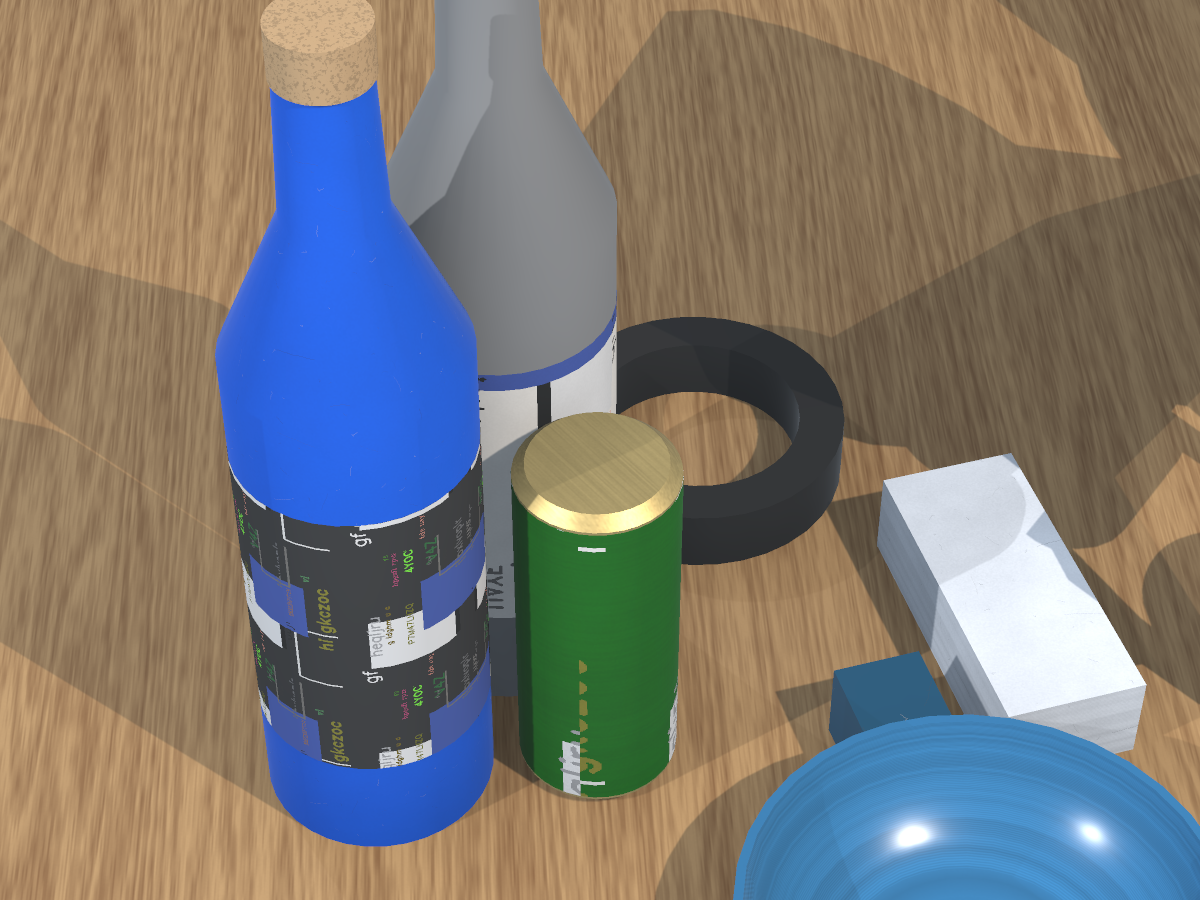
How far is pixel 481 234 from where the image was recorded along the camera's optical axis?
2.670 ft

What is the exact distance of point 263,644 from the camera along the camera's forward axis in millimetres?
857

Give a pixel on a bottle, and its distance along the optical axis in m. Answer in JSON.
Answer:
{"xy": [355, 466], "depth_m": 0.781}

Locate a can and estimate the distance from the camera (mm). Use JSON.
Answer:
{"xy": [597, 602], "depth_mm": 844}

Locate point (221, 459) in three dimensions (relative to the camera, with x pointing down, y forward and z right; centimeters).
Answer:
(0.4, 103.3, -14.2)

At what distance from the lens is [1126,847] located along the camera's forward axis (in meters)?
0.876

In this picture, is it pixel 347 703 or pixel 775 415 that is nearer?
pixel 347 703

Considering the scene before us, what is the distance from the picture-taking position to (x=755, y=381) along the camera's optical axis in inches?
41.16

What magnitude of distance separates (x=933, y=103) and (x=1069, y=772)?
0.399 meters

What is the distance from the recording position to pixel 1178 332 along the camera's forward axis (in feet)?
3.559

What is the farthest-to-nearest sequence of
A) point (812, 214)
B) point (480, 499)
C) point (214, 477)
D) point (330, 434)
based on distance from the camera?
1. point (812, 214)
2. point (214, 477)
3. point (480, 499)
4. point (330, 434)

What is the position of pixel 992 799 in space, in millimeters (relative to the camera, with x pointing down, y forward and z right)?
(114, 894, 128)

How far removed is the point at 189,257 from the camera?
1118 mm

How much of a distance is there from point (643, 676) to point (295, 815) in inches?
5.07

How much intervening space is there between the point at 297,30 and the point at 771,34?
542 mm

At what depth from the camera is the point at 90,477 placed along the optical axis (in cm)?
102.6

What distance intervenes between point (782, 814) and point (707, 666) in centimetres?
10.1

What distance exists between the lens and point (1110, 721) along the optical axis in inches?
36.09

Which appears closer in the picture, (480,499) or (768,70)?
(480,499)
